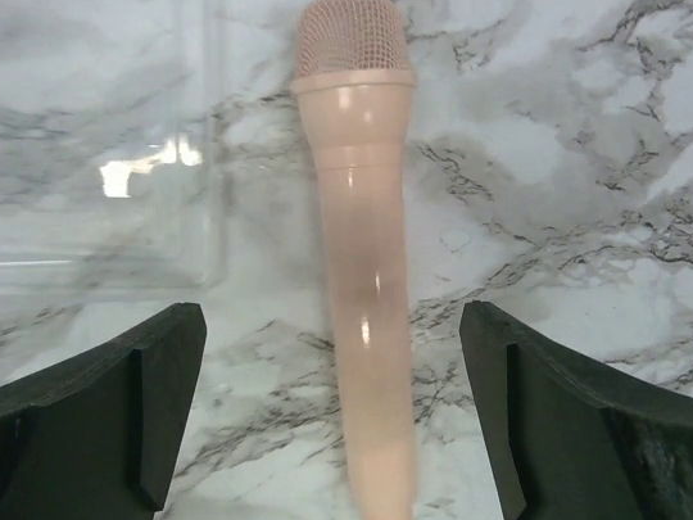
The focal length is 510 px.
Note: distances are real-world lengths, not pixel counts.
> Distance of the spot at pixel (383, 238) relative to the spot at pixel (31, 402)?
around 13.9 centimetres
> what depth is the spot at pixel (470, 233) at
around 24.1 centimetres
> For the log: distance between the spot at pixel (107, 439) and the spot at pixel (470, 233)?
around 18.7 centimetres
> is the camera less than 5.6 centimetres away from the spot at pixel (31, 402)
(yes/no)
no
> Depth-wise, the spot at pixel (597, 485) or the spot at pixel (383, 238): which comes first?
the spot at pixel (597, 485)
> Of the two, the spot at pixel (107, 439) and the spot at pixel (602, 488), which one is farther back?
the spot at pixel (107, 439)
